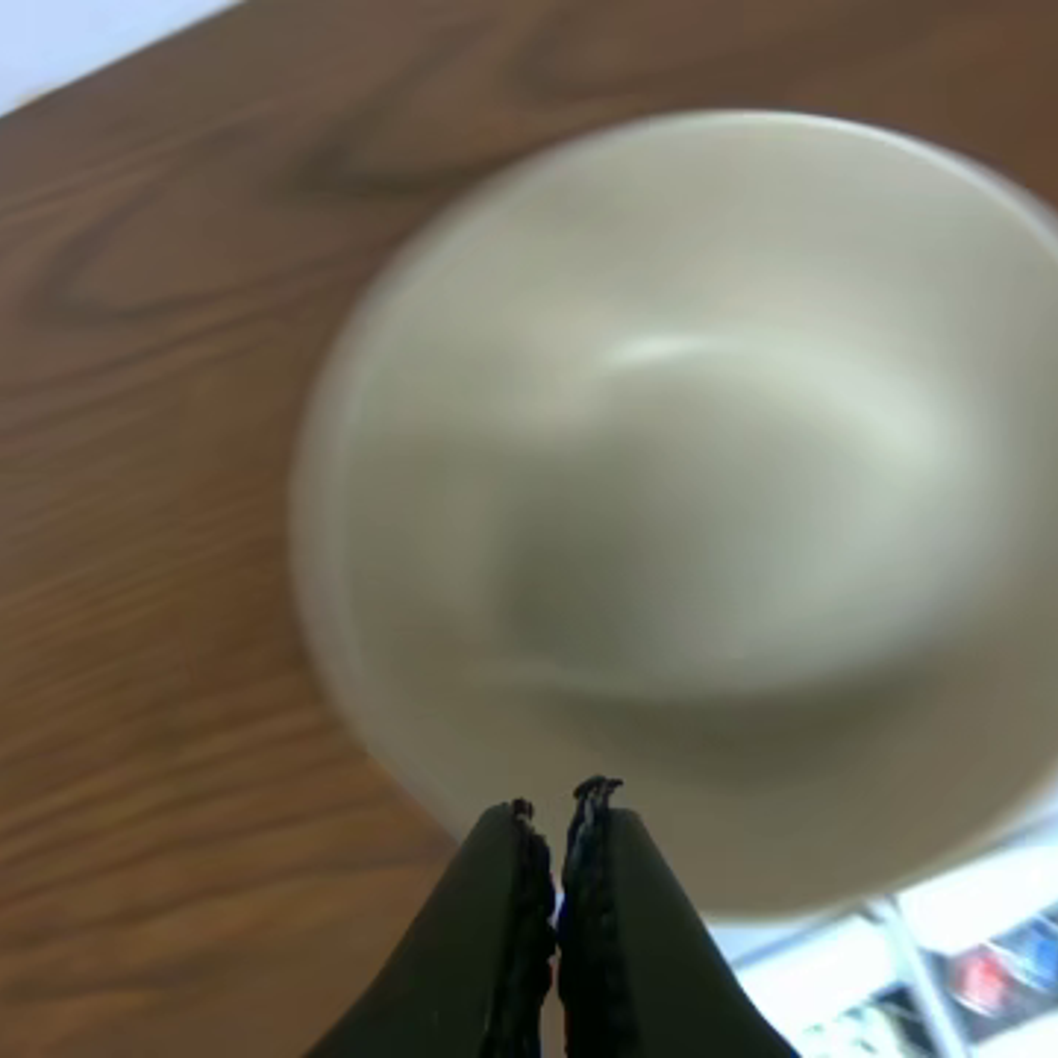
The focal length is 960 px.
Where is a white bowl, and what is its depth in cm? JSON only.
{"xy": [753, 480], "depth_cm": 25.3}
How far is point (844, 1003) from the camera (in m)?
0.226
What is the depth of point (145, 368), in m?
0.342
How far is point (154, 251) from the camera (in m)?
0.358
